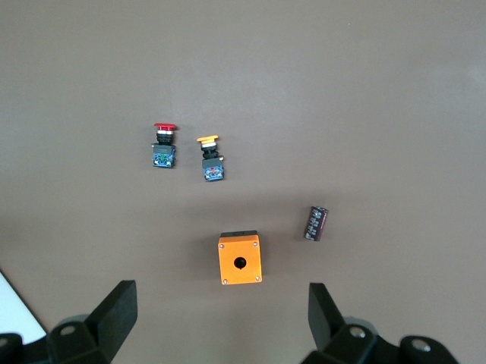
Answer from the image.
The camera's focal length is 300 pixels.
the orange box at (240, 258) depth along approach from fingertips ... 34.8 centimeters
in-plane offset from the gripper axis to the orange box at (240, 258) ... 0.6 centimeters right; 11.5 centimeters down
